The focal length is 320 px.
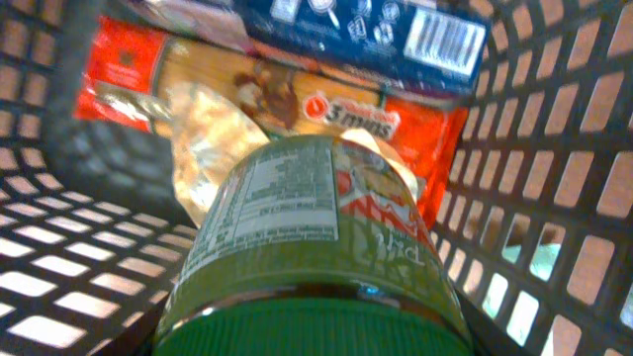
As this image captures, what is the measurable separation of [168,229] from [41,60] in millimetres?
177

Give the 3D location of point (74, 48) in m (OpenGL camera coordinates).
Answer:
(-0.211, 0.113, -0.281)

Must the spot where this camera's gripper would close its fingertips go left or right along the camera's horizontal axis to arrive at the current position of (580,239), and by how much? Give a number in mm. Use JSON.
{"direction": "right", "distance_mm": 116}

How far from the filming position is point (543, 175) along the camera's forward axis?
0.547 feet

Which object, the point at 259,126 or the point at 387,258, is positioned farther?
the point at 259,126

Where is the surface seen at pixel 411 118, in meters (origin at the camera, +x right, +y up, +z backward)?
(0.079, 0.047, -0.257)

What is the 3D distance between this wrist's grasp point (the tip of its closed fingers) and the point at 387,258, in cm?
3.9

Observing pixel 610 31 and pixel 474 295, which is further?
pixel 474 295

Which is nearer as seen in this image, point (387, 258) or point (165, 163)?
point (387, 258)

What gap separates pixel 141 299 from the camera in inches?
7.13

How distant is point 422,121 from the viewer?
0.258 meters

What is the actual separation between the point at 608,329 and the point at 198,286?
0.147 meters

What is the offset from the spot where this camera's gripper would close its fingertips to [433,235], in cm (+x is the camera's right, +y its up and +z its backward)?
(10.1, -1.4, -17.3)

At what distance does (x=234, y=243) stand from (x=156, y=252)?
194 millimetres

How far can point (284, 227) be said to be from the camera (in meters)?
0.067

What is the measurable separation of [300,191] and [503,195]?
168 mm

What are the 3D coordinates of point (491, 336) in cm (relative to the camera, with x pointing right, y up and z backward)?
(3.5, -3.1, -6.2)

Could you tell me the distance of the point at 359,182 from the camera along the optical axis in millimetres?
82

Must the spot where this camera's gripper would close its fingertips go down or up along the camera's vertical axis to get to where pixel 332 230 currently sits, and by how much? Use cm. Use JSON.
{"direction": "up", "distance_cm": 2.4}

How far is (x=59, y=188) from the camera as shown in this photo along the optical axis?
0.279 meters

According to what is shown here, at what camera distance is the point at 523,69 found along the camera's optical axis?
0.203 meters

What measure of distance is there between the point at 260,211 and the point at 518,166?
0.175 m

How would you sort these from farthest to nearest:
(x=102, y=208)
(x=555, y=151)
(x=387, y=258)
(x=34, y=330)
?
(x=102, y=208) → (x=555, y=151) → (x=34, y=330) → (x=387, y=258)

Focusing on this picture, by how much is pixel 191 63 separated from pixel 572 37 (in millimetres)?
258

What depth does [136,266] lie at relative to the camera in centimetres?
21.0

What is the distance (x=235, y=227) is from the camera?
0.072 m

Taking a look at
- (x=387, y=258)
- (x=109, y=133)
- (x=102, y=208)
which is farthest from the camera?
(x=109, y=133)
